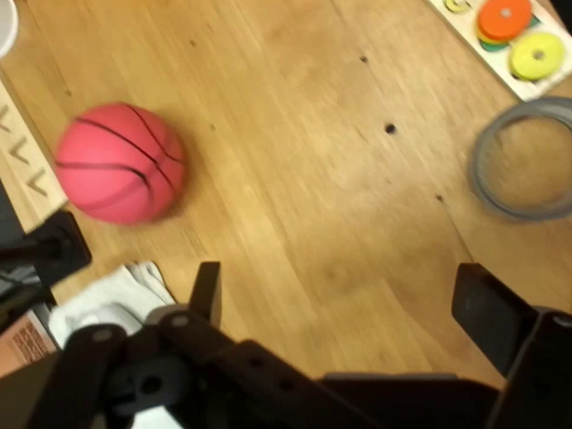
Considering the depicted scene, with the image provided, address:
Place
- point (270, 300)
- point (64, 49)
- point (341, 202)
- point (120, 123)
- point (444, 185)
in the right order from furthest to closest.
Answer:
1. point (64, 49)
2. point (270, 300)
3. point (341, 202)
4. point (444, 185)
5. point (120, 123)

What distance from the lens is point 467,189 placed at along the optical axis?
1.297ft

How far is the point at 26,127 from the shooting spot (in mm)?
524

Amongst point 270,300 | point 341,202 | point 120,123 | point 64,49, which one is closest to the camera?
point 120,123

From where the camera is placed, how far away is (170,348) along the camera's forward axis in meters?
0.11

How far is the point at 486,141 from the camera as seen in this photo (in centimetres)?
34.8

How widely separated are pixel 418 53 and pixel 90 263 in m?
0.42

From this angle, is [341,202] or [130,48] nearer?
[341,202]

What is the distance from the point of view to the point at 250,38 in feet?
1.45

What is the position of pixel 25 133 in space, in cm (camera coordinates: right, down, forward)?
(-32.5, -10.1, 52.6)

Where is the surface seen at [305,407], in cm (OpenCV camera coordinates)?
(0.3, 3.4, 7.8)

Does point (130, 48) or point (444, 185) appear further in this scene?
point (130, 48)

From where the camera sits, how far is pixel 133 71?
0.48 meters

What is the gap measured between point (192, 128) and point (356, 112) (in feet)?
0.57

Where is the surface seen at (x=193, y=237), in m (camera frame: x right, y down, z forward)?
(-0.102, 0.025, 0.476)

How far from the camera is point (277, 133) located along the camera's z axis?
440 millimetres

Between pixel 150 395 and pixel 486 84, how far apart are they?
14.81 inches

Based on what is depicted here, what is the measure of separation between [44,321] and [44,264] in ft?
1.86

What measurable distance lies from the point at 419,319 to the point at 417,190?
0.392 ft

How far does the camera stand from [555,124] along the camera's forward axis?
1.223 feet

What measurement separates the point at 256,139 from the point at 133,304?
0.758 ft

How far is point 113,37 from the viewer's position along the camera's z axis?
1.598ft

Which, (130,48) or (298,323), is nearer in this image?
(298,323)
